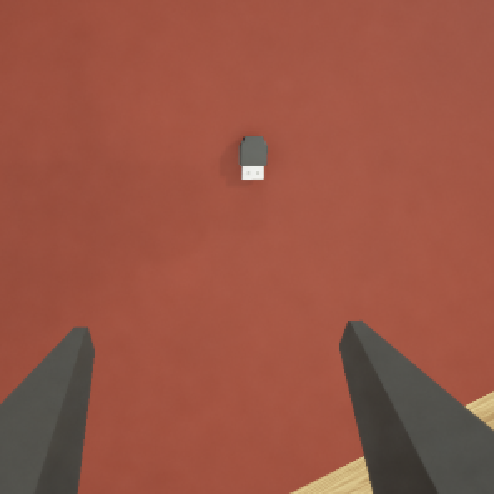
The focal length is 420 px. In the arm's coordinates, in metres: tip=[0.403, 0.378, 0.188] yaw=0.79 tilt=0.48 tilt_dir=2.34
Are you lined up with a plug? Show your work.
Plug: at (253, 157)
Where the gripper would land: (200, 231)
Gap right in the image ≈ 0.036 m
Gap up in the image ≈ 0.051 m
Image right, in the arm's axes = (cos(yaw), sin(yaw)) = (cos(0.79), sin(0.79)) = (0.704, 0.710)
Image up, in the arm's axes = (-sin(yaw), cos(yaw)) = (-0.710, 0.704)
Move = gap right * image right + gap up * image up = 0.036 * (0.704, 0.710) + 0.051 * (-0.710, 0.704) = (-0.011, 0.061) m
New position = tip + move = (0.403, 0.378) + (-0.011, 0.061) = (0.392, 0.439) m
Length of the move = sqrt((-0.011)^2 + 0.061^2) = 0.062 m
Lined up (within 0.02 m)? 0.062 >= 0.02, so no
